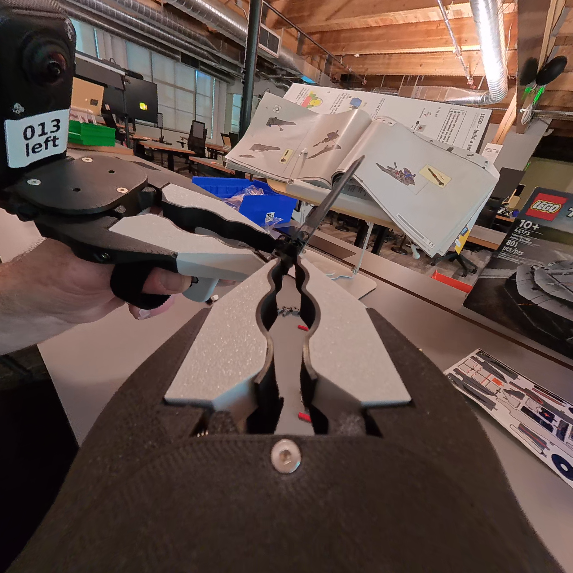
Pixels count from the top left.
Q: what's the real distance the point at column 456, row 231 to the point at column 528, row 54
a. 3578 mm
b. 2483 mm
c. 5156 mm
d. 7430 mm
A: c. 5156 mm
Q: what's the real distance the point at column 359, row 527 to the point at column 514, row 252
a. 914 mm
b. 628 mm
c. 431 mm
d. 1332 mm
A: b. 628 mm
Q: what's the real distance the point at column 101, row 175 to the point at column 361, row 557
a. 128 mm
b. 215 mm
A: b. 215 mm
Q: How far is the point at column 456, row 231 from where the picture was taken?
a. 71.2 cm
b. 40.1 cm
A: b. 40.1 cm
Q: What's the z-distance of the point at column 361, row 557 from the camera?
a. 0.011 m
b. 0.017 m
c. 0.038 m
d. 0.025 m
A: c. 0.038 m
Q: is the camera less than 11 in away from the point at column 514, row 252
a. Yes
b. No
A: b. No
